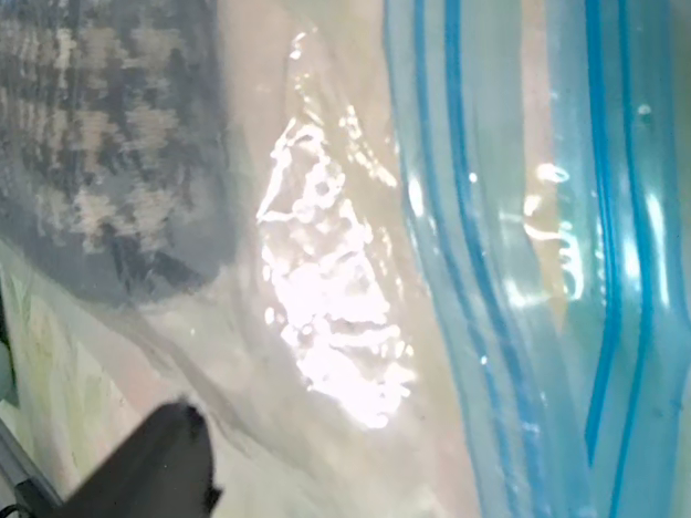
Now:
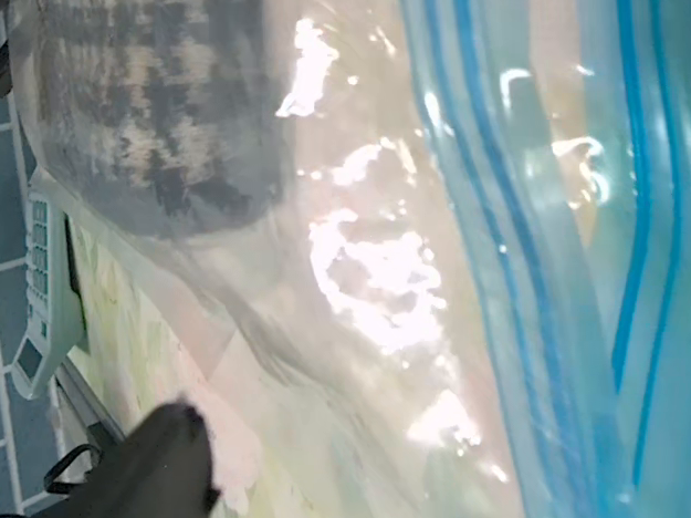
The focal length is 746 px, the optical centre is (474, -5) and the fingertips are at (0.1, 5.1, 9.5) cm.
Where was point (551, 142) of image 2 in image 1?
[526, 224]
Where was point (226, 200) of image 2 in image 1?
[181, 270]
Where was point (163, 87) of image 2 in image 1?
[117, 153]
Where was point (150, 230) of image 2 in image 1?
[102, 297]
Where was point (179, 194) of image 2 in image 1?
[132, 261]
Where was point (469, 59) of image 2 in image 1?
[453, 138]
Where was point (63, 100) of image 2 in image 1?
[2, 150]
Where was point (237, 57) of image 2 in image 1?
[193, 120]
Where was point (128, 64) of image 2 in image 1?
[81, 128]
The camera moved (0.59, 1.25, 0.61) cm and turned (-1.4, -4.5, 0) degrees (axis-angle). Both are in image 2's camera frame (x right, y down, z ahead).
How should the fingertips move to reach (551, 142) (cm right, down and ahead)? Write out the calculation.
Match in image 1: (526, 224)
Lens distortion: small, but non-square pixels can throw off triangulation
Depth by eye ≈ 14.9 cm
Right of the camera ≈ 1.5 cm
Down from the camera ≈ 2.7 cm
Offset = (right, down, depth) - fingertips = (1.5, 2.7, 14.9) - (0.1, 5.1, 9.5) = (1.4, -2.4, 5.4) cm
Would the fingertips close on that exact spot? no
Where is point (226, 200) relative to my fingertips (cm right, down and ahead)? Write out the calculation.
Match in image 1: (181, 270)
Lens distortion: small, but non-square pixels can throw off triangulation
Depth by eye ≈ 23.8 cm
Right of the camera ≈ -7.9 cm
Down from the camera ≈ 6.1 cm
Offset = (right, down, depth) - fingertips = (-7.9, 6.1, 23.8) - (0.1, 5.1, 9.5) = (-8.0, 1.0, 14.3) cm
Would the fingertips close on that exact spot? no
